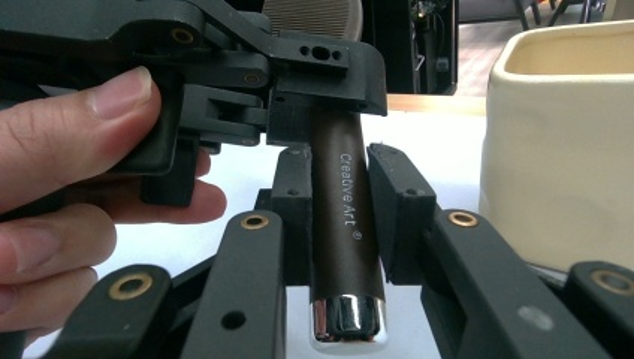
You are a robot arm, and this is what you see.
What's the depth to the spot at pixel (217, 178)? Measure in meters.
Depth: 0.354 m.
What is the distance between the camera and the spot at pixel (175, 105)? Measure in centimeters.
9.7 cm or so.
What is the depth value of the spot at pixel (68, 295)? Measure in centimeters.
Its depth is about 9.9 cm.
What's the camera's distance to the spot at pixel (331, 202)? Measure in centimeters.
Approximately 8.9 cm.
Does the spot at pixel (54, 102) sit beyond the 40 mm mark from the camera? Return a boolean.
true
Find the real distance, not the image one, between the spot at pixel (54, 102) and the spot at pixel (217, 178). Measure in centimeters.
That's roughly 27.8 cm.
